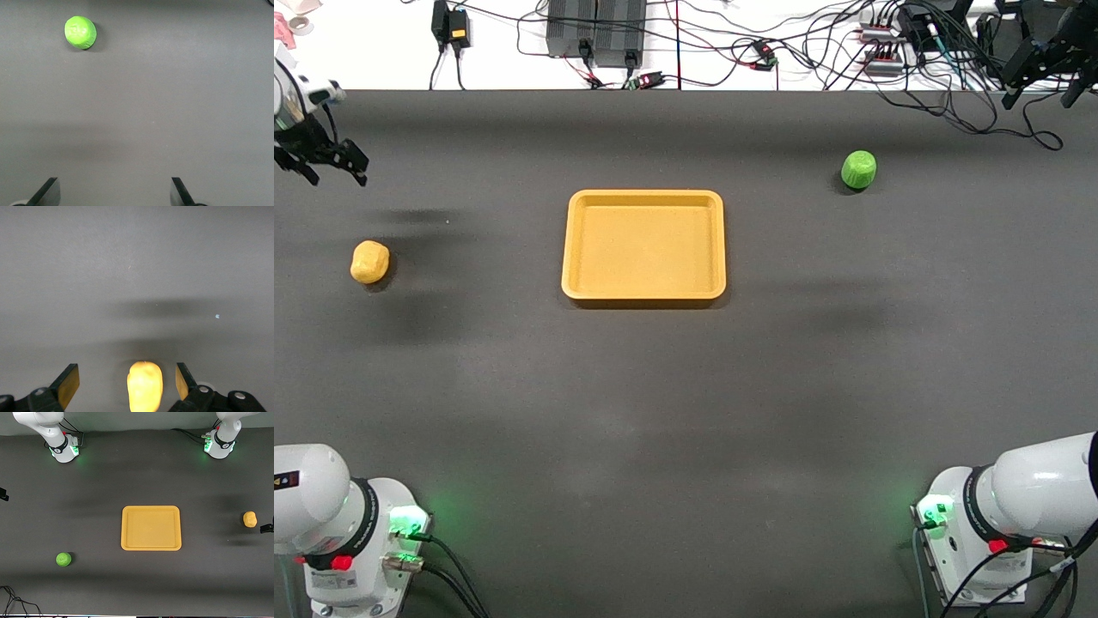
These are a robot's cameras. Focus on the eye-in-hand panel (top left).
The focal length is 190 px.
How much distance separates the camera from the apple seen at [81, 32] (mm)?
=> Around 442 mm.
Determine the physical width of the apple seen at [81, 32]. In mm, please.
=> Around 79 mm.
